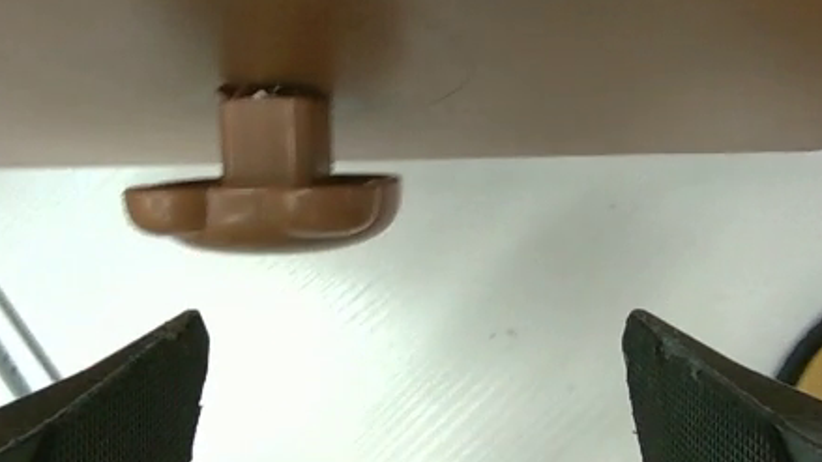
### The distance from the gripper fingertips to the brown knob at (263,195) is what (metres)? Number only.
0.041

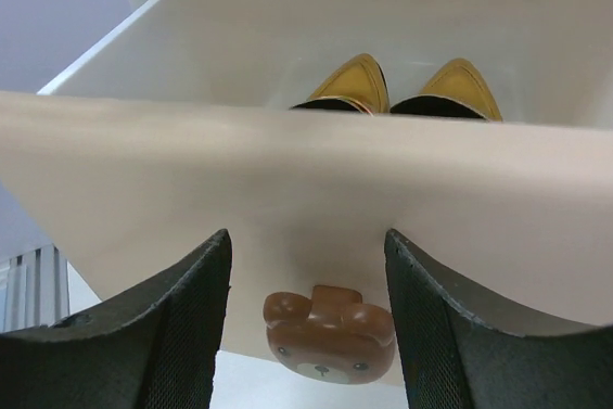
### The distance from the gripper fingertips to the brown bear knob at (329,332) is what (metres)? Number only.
0.041

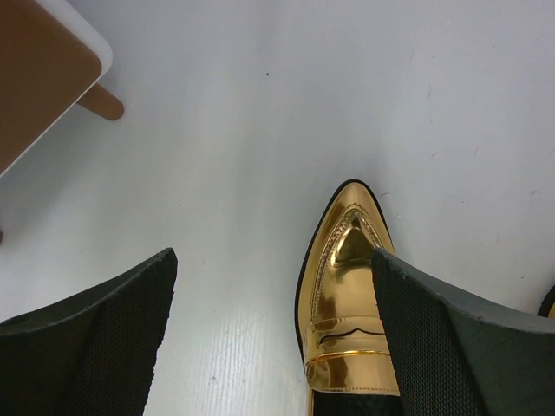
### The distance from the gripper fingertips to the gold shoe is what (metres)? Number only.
0.157

